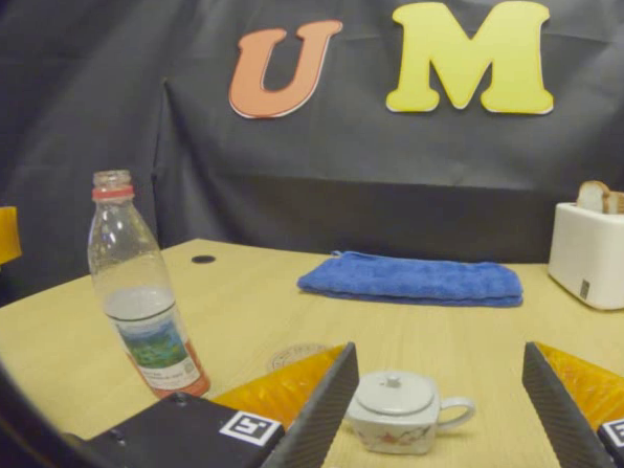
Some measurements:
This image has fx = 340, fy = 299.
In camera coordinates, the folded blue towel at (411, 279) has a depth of 520 mm.
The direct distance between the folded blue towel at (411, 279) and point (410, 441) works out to 367 mm.
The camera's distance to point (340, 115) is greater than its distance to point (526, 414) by 508 mm.
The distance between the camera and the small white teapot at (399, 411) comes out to 176 mm.
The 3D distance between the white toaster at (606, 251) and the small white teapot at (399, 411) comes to 394 mm.
